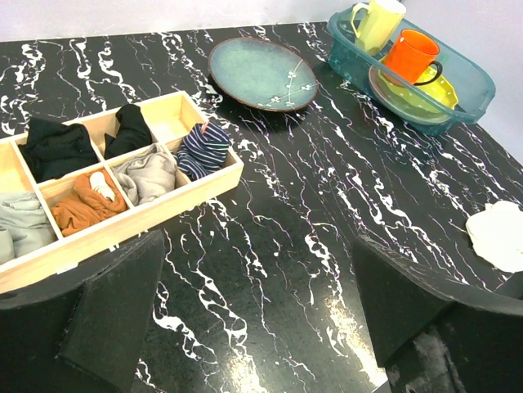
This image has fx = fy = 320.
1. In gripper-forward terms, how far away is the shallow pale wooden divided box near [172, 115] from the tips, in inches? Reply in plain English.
About 13.3in along the axis.
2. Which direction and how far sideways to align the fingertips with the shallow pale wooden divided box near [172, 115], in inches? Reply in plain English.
Probably 5.6in to the left.
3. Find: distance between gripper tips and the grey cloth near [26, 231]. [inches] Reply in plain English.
Around 12.1in, I'd say.
